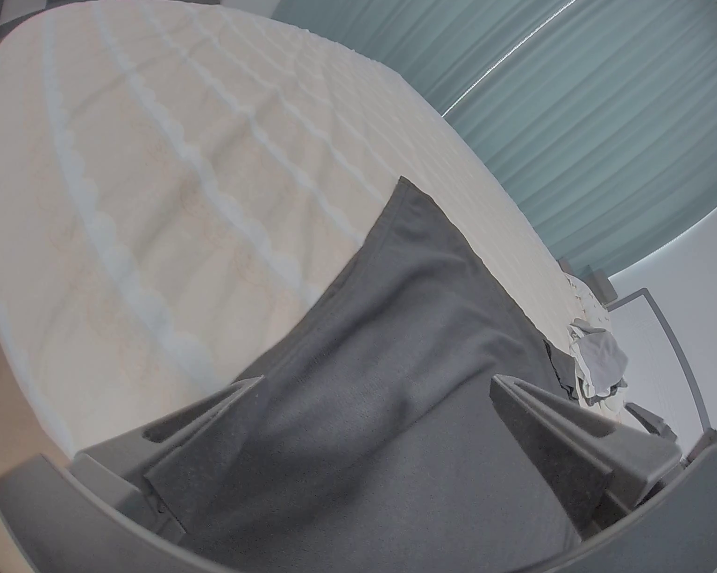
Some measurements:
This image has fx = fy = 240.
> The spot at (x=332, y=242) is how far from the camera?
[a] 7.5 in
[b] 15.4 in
a
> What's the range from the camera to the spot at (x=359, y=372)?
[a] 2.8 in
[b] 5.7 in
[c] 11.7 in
b
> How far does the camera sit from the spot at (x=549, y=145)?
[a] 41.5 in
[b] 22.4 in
a
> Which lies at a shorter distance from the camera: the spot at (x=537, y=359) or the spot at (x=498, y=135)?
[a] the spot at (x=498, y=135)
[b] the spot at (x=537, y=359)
b
